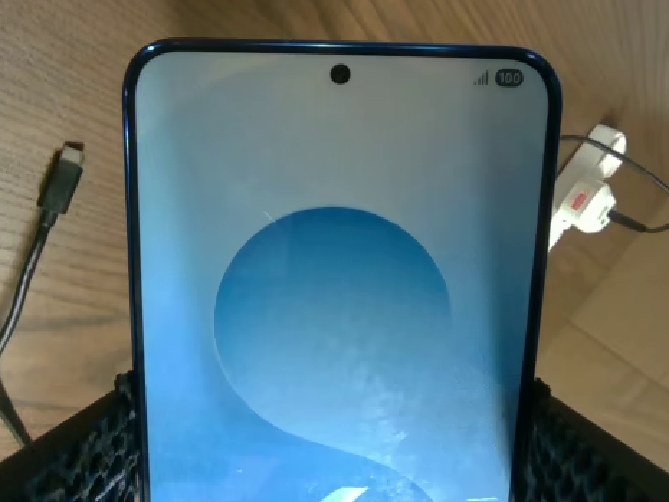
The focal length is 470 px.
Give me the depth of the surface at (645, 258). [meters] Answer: 0.820 m.
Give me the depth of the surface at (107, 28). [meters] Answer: 0.188 m.
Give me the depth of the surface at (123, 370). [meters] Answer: 0.293 m.
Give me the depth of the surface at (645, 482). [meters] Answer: 0.061 m.
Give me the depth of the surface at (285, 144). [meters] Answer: 0.080 m.
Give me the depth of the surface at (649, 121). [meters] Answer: 0.576 m.
